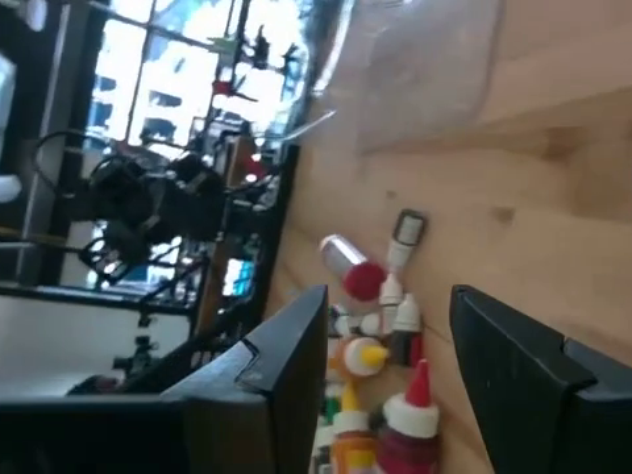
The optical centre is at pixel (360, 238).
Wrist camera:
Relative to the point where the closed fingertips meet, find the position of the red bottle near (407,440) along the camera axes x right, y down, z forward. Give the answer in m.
[0.017, 0.095, 0.129]

